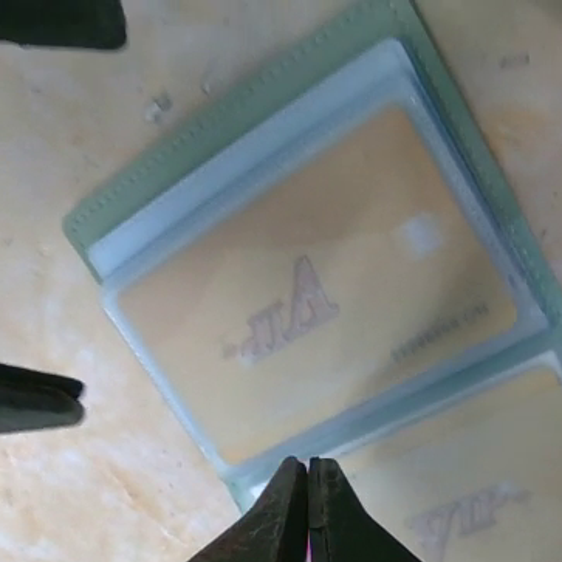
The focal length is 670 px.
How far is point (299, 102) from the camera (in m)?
0.155
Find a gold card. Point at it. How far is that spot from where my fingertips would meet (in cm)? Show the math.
Where the fingertips would meet: at (311, 468), depth ≈ 14.9 cm
Gold card: at (339, 287), depth ≈ 16.3 cm
Ahead = object depth − fingertip depth = 16.3 − 14.9 = 1.4 cm
Right of the fingertips ≈ 0.7 cm
Down from the fingertips ≈ -4.2 cm
Straight-line distance = √(ahead² + right² + down²) = √(1.4² + 0.7² + (-4.2)²) = 4.5 cm
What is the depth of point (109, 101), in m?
0.169
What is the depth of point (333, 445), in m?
0.177
